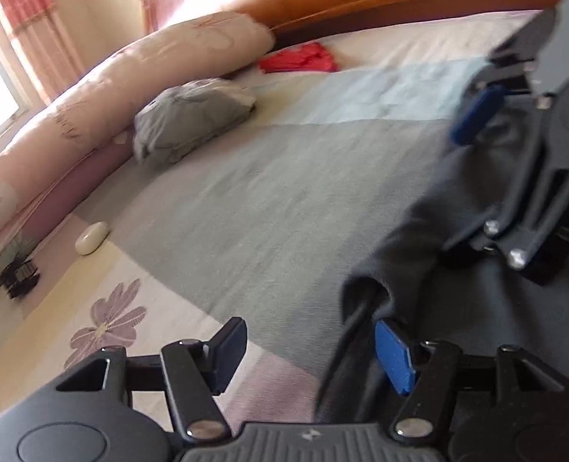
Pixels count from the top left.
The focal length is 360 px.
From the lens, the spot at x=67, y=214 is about 24.8 in away.
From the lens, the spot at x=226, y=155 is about 17.1 in away.
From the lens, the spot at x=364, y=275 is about 6.4 in away.
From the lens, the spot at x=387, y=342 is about 4.7 in away.
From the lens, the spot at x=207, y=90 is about 19.6 in away.
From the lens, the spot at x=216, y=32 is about 31.1 in away.
